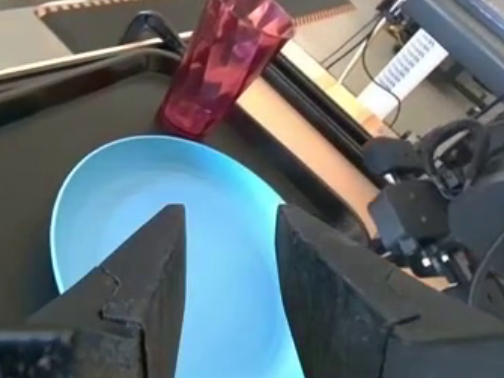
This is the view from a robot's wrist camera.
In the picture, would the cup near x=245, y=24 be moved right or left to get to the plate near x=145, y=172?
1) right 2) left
2)
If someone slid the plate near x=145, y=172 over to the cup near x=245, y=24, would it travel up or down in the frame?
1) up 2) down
1)
